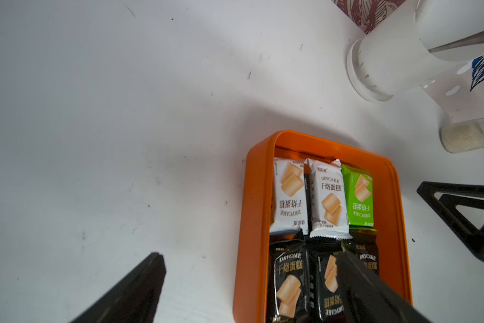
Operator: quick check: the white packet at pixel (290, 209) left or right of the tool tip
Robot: right
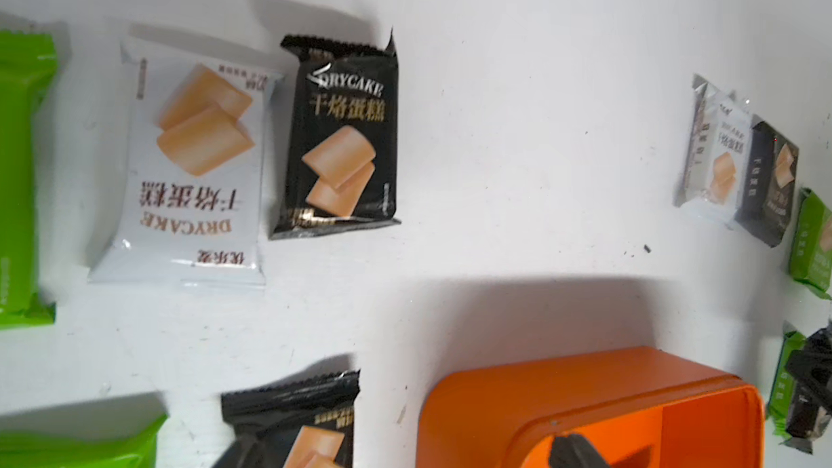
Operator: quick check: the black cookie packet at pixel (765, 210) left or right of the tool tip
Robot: right
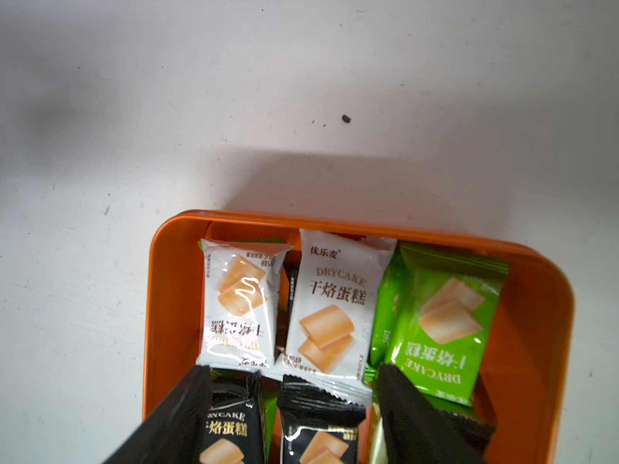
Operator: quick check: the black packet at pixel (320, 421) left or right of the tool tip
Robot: right
